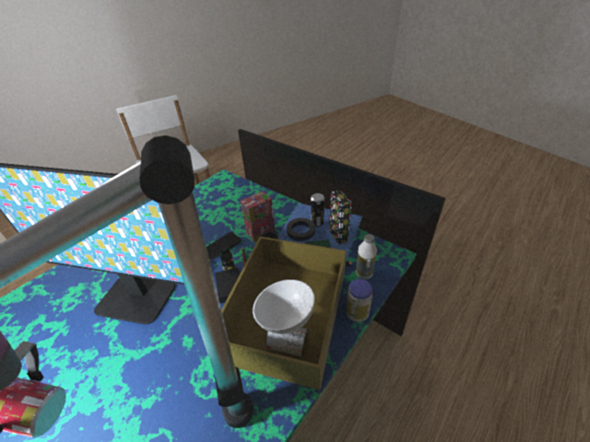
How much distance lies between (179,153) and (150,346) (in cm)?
80.9

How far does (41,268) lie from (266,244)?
80.07 inches

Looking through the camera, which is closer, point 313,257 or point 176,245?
point 176,245

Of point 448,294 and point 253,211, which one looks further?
point 448,294

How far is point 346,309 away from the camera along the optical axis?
102.1cm

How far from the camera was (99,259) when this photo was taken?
3.240 ft

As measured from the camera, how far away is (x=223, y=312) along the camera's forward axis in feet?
2.978

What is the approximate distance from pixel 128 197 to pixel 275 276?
824 millimetres

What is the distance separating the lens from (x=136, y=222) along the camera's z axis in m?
0.838

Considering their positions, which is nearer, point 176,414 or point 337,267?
point 176,414

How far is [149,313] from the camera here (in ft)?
3.423

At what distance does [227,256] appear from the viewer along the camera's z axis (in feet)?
3.657

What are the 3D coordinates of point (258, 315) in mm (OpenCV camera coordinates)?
(-100, 261, 904)

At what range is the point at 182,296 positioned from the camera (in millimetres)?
1101

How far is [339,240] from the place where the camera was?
124.4cm

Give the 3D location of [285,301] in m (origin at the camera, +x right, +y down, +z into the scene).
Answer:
(-0.028, 0.237, 0.964)

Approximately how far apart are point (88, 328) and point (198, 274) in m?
0.800
